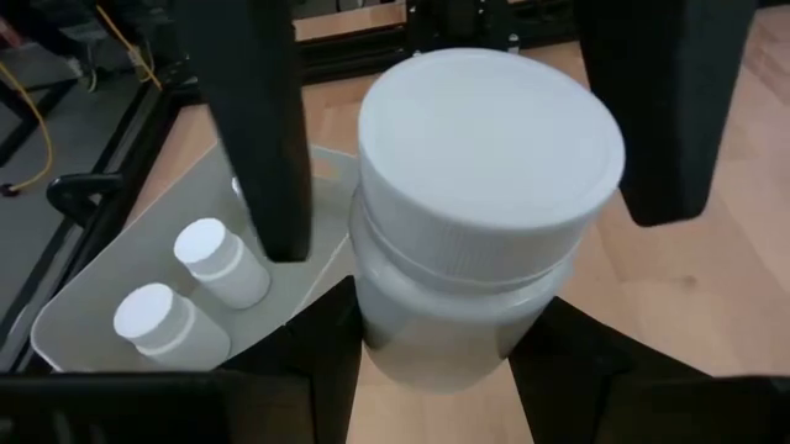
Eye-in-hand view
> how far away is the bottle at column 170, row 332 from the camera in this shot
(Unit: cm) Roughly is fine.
24 cm
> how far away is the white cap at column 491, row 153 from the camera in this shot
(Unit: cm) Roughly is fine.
5 cm
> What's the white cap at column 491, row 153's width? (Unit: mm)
32 mm
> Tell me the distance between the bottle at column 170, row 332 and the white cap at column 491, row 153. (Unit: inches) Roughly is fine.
10 in
